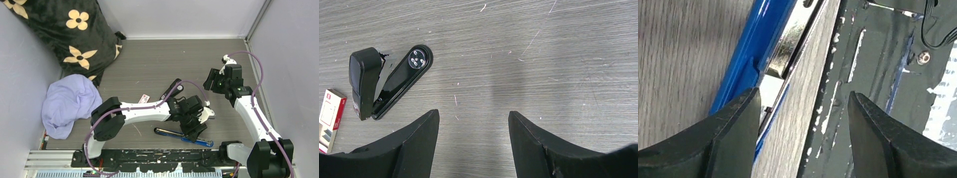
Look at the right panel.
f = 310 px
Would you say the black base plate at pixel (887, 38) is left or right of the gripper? Right.
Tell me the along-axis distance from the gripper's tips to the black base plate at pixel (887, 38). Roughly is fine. 3 inches.
